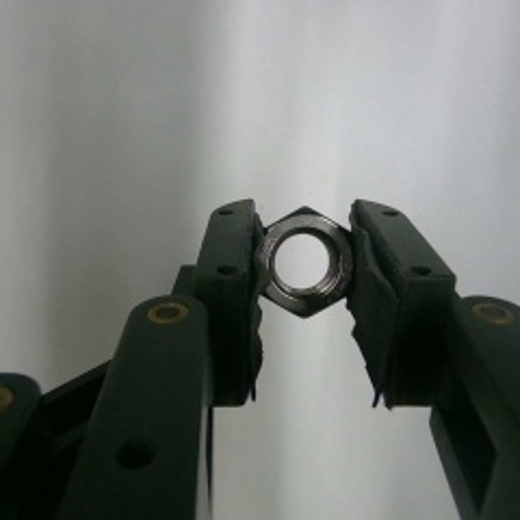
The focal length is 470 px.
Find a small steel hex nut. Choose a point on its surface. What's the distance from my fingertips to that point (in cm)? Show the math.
Where the fingertips would meet: pixel (293, 239), depth ≈ 10.8 cm
Small steel hex nut: pixel (306, 300), depth ≈ 9.6 cm
Ahead = object depth − fingertip depth = 9.6 − 10.8 = -1.2 cm
Right of the fingertips ≈ 0.2 cm
Down from the fingertips ≈ 1.3 cm
Straight-line distance = √(ahead² + right² + down²) = √((-1.2)² + 0.2² + 1.3²) = 1.8 cm
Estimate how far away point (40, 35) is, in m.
0.163
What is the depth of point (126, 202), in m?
0.169
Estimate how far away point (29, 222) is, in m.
0.169
